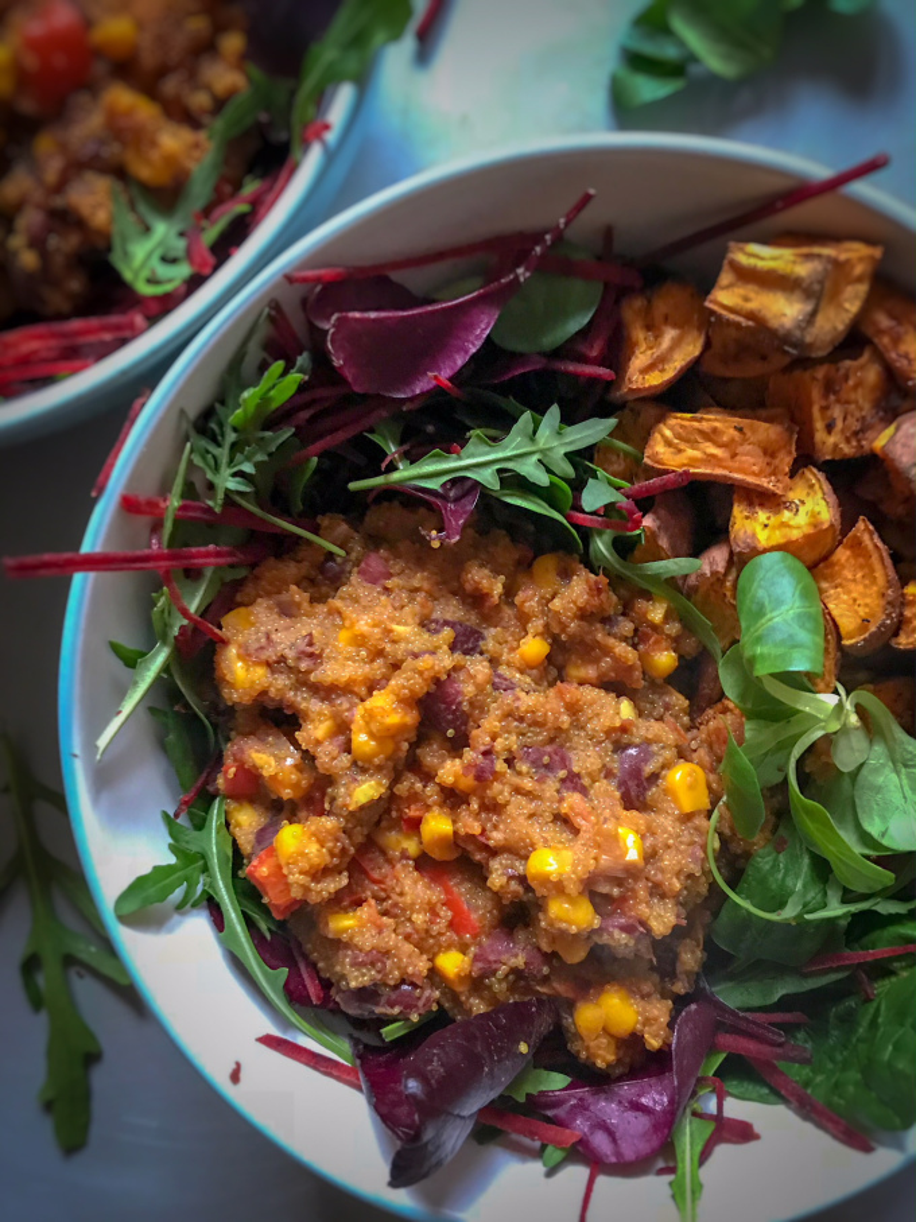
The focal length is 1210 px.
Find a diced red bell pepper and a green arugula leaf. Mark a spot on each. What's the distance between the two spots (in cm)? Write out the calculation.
Diced red bell pepper: pixel (451, 897), depth ≈ 25.0 cm
Green arugula leaf: pixel (228, 903), depth ≈ 25.0 cm
Gap across the image ≈ 4.6 cm
Depth gap = 25.0 − 25.0 = 0.0 cm
Total distance = √(gap across the image² + depth gap²) = √(4.6² + 0.0²) = 4.6 cm
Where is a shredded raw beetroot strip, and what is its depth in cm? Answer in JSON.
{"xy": [481, 1116], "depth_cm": 25.2}
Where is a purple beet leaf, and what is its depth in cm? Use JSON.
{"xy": [427, 329], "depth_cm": 24.7}
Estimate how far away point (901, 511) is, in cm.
25.0
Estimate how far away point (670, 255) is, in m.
0.25
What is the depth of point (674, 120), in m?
0.27
